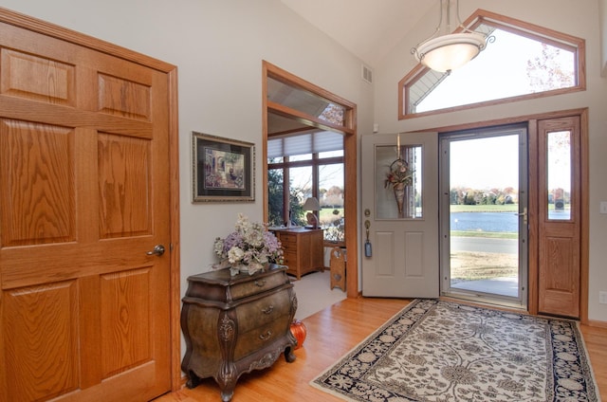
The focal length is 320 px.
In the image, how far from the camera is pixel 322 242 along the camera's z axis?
5922 millimetres

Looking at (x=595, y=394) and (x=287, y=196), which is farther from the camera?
(x=287, y=196)

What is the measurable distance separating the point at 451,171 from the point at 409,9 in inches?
83.2

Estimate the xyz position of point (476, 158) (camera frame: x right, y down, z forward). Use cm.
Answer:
(222, -54, 409)

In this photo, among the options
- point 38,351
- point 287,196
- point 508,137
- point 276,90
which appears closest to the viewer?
point 38,351

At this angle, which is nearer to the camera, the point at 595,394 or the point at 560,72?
the point at 595,394

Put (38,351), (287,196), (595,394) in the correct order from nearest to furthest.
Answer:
(38,351) < (595,394) < (287,196)

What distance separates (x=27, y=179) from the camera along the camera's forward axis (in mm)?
1628

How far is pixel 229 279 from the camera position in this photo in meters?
2.16

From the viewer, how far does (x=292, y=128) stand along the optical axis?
242 inches

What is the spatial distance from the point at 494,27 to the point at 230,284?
4.22 metres

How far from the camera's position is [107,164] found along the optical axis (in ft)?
6.27

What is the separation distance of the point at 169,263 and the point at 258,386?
1.07 m

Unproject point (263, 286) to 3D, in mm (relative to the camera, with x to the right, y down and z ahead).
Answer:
(-294, 625, 2328)

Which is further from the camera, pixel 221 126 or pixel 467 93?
pixel 467 93

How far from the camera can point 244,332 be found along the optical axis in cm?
214

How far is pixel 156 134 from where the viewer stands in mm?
2133

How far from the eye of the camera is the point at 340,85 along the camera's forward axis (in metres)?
3.97

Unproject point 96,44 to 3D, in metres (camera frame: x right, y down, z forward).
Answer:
(-1.19, -0.90, 1.83)

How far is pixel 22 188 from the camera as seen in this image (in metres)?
1.61

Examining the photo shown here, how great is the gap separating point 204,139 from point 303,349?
77.1 inches

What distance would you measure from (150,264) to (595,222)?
4141mm

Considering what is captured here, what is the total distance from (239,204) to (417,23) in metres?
3.50
